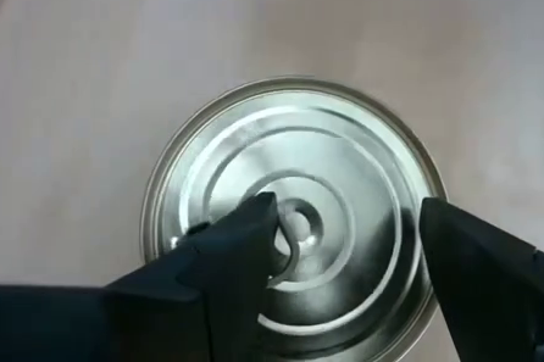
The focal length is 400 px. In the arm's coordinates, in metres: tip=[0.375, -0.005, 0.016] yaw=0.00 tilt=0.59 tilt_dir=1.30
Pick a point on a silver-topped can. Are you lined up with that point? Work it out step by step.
Silver-topped can: at (294, 216)
Where the gripper would land: (342, 217)
Offset right in the image: about -0.013 m
Offset up in the image: about 0.000 m
Image right, in the arm's axes = (cos(yaw), sin(yaw)) = (cos(0.00), sin(0.00)) = (1.000, 0.000)
Image up, in the arm's axes = (-sin(yaw), cos(yaw)) = (0.000, 1.000)
Move = offset right * image right + offset up * image up = -0.013 * (1.000, 0.000) + 0.000 * (0.000, 1.000) = (-0.013, 0.000) m
Target = tip + move = (0.375, -0.005) + (-0.013, 0.000) = (0.362, -0.005) m
Length of the move = sqrt((-0.013)^2 + 0.000^2) = 0.013 m
Lined up (within 0.02 m)? 0.013 < 0.02, so yes
